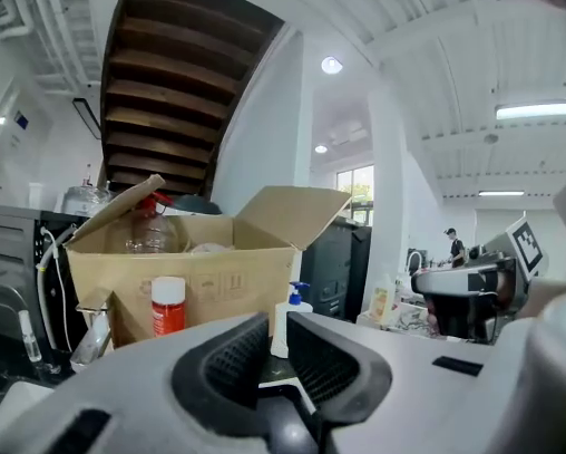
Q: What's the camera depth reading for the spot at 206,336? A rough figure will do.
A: The range from the camera to the spot at 206,336 is 7 cm.
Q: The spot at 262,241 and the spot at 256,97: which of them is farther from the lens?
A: In this photo, of the spot at 262,241 and the spot at 256,97, the more distant one is the spot at 256,97.
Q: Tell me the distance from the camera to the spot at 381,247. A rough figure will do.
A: By my estimate, the spot at 381,247 is 119 cm from the camera.
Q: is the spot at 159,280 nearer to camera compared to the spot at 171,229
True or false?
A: true
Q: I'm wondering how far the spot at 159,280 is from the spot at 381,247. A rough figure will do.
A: The real-world distance between the spot at 381,247 and the spot at 159,280 is approximately 135 cm.
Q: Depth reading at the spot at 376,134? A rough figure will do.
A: In this image, the depth of the spot at 376,134 is roughly 128 cm.
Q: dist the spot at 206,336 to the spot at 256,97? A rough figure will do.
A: The distance of the spot at 206,336 from the spot at 256,97 is about 180 cm.
